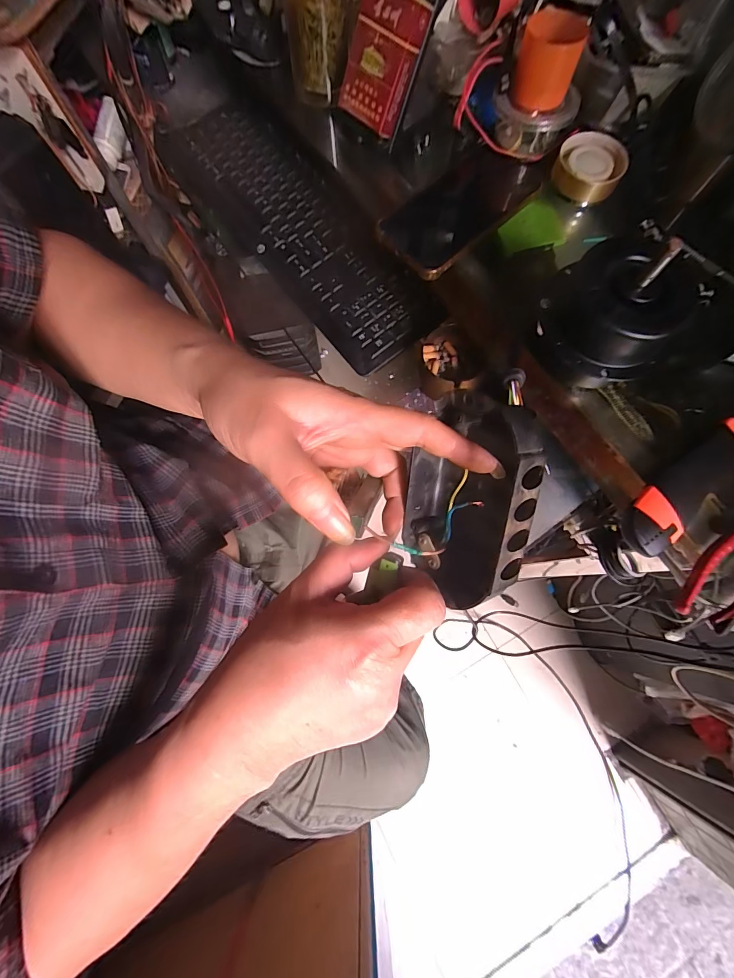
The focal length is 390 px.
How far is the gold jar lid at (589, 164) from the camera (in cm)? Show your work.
Endpoints: (551, 169), (627, 169)
Real size ~ 7.4 cm
Size in the image = 627 - 551 = 76 px
Depth = focal length * real size / size in the image = 390 * 7.4 / 76 = 38.0 cm
